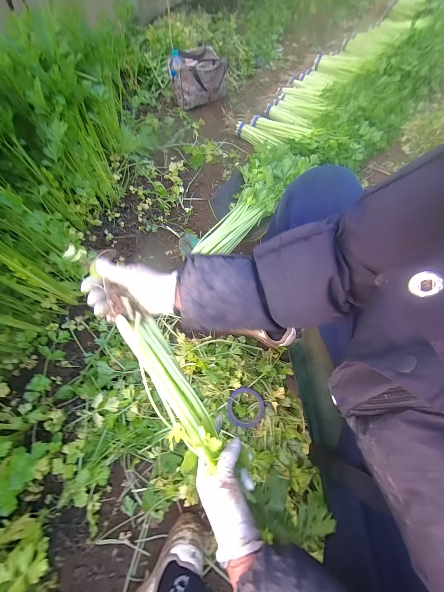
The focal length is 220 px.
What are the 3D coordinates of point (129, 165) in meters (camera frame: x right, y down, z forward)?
(-0.433, -0.614, 1.016)

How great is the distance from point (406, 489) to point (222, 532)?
0.736 feet

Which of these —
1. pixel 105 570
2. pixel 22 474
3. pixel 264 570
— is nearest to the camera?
pixel 264 570

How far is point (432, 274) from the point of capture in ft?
0.330

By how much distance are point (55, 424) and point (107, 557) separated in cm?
33.5

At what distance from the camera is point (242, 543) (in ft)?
0.791

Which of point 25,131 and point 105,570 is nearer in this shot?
point 105,570

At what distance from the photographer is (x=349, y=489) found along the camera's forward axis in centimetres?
30.3

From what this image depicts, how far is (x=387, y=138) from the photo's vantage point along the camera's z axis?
3.598 ft

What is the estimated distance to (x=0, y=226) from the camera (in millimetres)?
520

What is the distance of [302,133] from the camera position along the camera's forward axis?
99.3cm

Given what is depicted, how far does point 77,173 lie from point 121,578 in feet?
3.753

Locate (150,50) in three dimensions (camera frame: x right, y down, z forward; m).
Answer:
(-0.381, -1.311, 1.155)

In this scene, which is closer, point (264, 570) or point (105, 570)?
point (264, 570)

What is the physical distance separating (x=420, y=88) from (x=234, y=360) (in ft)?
5.856

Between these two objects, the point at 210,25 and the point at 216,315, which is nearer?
the point at 216,315

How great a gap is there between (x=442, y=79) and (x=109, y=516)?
2.583 meters

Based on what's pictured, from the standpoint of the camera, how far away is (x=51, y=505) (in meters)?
0.549

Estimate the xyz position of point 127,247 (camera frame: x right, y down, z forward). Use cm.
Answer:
(-38.2, -19.8, 87.8)

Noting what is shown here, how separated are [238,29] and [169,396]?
1.782 meters

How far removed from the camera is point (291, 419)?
0.586m

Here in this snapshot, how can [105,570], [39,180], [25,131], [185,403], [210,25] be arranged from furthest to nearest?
[210,25], [39,180], [25,131], [105,570], [185,403]

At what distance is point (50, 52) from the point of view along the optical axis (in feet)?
1.839
